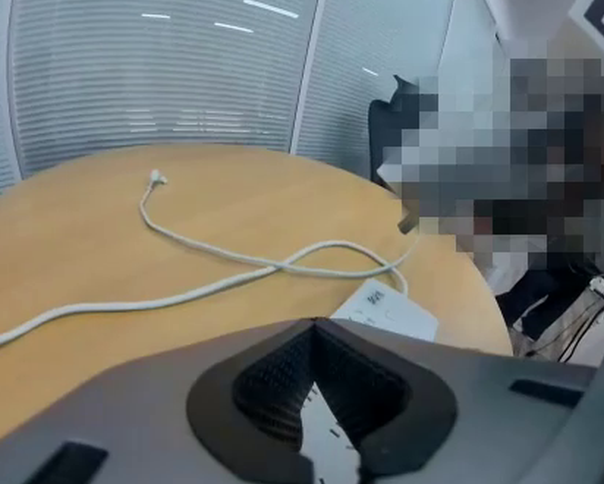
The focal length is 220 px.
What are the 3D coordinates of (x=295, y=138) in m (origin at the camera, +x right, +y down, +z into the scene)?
(-0.032, -0.461, 0.917)

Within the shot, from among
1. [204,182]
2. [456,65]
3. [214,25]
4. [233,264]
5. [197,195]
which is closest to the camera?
[233,264]

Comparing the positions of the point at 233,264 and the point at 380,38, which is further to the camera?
the point at 380,38

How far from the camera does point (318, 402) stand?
0.138m

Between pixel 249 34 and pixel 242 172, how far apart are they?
0.549 meters

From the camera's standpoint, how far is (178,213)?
0.329m

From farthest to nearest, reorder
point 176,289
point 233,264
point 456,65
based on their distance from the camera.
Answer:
point 456,65
point 233,264
point 176,289

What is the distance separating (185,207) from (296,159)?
0.483m

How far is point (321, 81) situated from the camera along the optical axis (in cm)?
80.8

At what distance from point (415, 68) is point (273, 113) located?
1001mm

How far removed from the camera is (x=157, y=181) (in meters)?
0.388

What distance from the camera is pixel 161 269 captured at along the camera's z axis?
0.766ft

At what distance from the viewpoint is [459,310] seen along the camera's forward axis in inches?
10.21

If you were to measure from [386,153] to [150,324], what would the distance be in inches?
40.42

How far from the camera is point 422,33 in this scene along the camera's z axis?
0.869 m

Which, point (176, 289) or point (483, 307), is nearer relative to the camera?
point (176, 289)

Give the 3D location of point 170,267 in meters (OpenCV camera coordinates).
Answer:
(-0.152, 0.033, 0.239)

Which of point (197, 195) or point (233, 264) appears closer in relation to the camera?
point (233, 264)

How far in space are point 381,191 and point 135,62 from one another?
86.8 cm

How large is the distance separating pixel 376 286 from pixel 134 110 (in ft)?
2.763

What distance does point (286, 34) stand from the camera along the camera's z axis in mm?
622

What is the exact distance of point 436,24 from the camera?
0.860 meters

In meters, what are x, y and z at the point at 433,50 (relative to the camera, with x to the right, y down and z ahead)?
(0.867, -1.237, 0.989)
